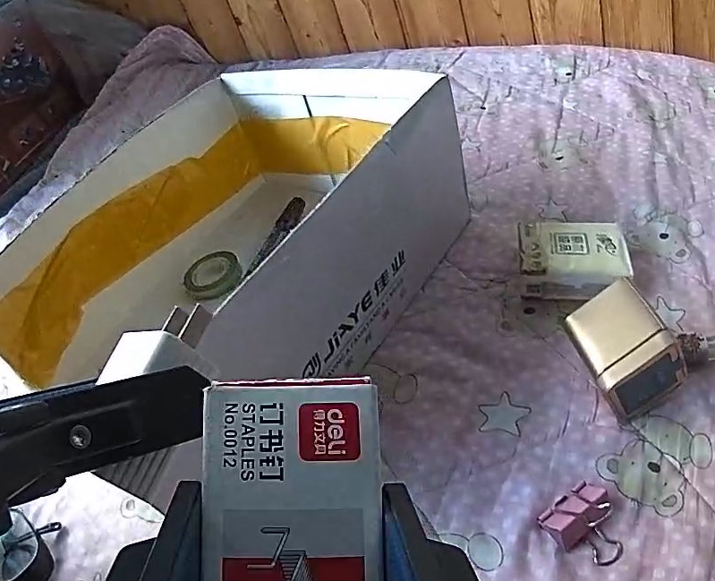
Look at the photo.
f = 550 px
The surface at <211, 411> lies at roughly 11.4 centimetres from the camera.
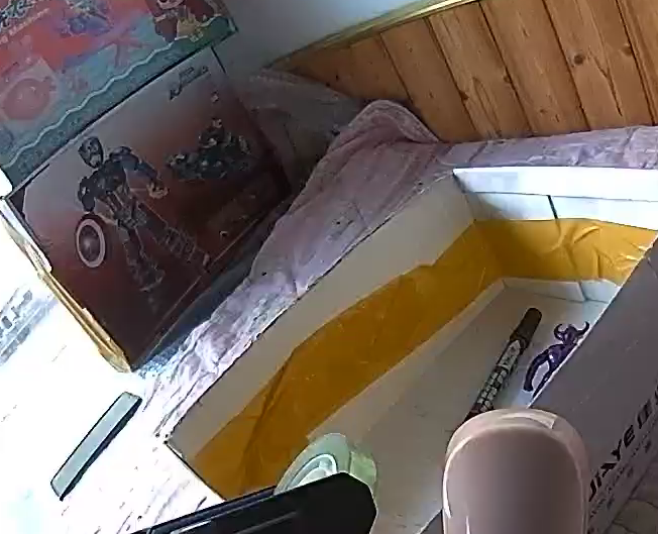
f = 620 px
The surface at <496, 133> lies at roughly 87.6 centimetres from the camera.
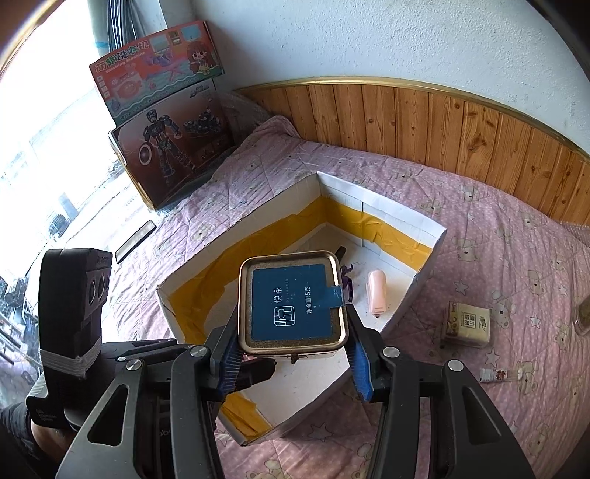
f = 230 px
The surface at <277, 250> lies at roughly 38.2 centimetres from the camera.
